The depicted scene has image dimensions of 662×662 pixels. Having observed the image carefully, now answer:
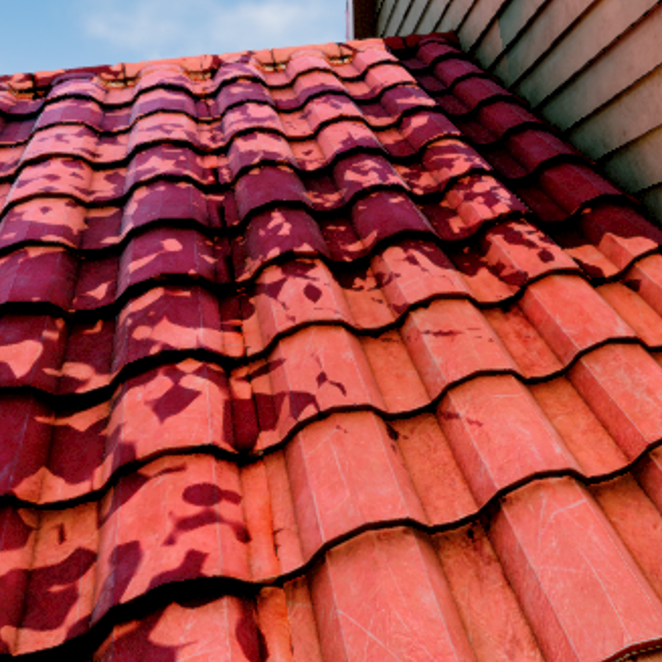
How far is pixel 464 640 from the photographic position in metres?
1.68

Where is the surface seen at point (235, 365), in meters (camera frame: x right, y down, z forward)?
(-0.33, 0.11, 2.48)

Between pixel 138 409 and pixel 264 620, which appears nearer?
pixel 264 620

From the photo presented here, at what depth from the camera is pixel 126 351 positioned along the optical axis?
2.44 metres

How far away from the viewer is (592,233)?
2816 millimetres

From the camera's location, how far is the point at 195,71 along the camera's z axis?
4543 millimetres

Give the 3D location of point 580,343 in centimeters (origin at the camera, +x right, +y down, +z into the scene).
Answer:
(90, 4, 226)

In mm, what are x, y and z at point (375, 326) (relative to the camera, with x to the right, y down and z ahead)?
(182, -28, 2519)

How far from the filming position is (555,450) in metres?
1.96

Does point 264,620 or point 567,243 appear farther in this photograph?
point 567,243

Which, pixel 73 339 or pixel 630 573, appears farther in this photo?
pixel 73 339

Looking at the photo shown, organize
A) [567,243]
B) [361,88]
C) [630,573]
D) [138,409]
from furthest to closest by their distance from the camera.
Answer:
[361,88], [567,243], [138,409], [630,573]

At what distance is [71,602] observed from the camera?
74.6 inches

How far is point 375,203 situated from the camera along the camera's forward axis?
3.03m

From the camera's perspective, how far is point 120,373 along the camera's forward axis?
240 centimetres

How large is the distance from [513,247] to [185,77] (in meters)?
2.88

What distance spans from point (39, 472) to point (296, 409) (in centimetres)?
77

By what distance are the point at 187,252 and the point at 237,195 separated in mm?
563

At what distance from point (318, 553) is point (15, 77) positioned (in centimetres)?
405

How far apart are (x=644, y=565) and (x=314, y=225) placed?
1.91 metres

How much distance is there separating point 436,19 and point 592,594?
15.7ft

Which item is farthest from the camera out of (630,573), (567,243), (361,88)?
(361,88)

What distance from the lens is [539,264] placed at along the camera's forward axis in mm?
2574
